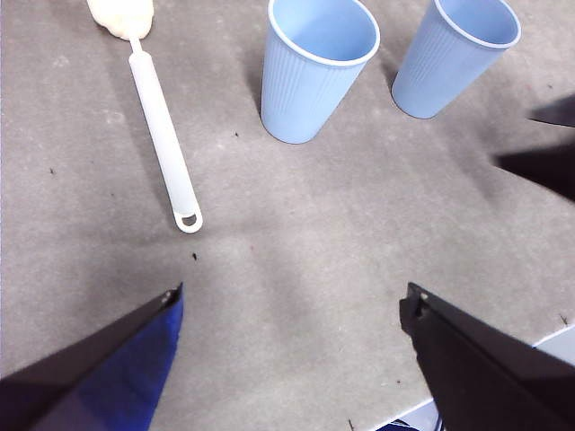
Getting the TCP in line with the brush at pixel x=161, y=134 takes 10cm to the left and 2cm up.
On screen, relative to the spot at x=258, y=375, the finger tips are higher.
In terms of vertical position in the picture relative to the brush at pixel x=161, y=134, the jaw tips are further down.
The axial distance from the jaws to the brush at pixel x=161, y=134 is 21cm.
